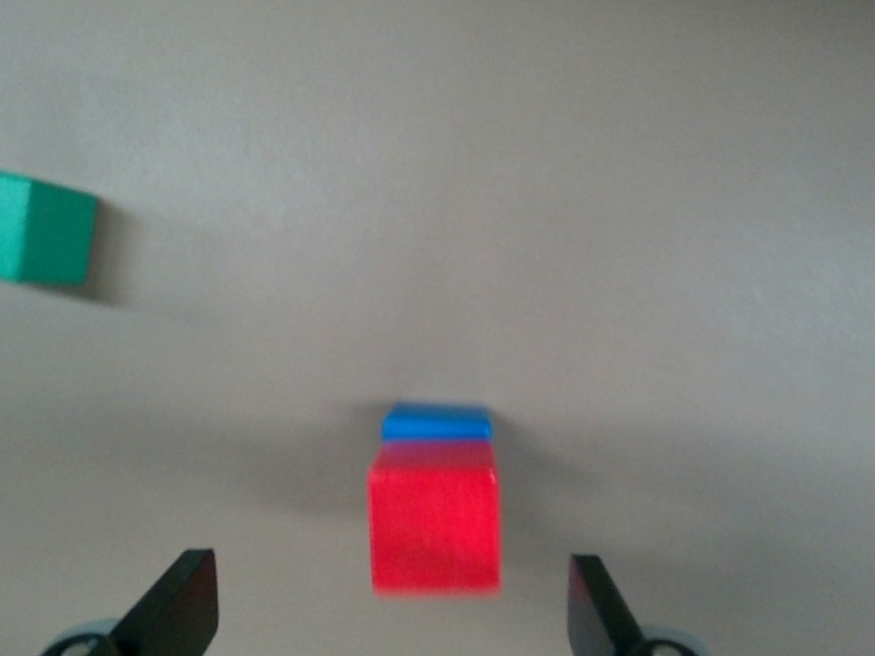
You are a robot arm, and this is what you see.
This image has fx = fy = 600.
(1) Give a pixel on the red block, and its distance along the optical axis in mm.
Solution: (435, 520), 215 millimeters
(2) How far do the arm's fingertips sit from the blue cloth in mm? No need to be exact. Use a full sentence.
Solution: I can't answer that: there isn't a blue cloth in the photo.
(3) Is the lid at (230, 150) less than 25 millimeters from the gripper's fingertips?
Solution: I don't see the lid anywhere in the frame.
